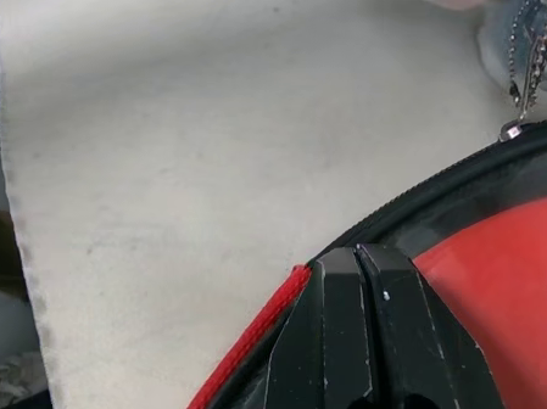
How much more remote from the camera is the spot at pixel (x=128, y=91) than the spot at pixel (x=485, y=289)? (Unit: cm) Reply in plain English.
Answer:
By about 8.7 centimetres.
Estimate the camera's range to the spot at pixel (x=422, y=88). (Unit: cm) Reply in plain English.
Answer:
About 16.2 centimetres from the camera.
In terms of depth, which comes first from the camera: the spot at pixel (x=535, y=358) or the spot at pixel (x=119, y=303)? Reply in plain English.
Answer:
The spot at pixel (x=535, y=358).
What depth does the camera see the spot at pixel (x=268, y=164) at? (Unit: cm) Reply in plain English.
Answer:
The camera is 15.4 centimetres from the spot at pixel (x=268, y=164).
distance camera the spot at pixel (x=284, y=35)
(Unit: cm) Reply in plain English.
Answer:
It's 19.1 centimetres away.
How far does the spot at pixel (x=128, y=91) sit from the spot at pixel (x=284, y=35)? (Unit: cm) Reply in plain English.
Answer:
It's about 6.4 centimetres.
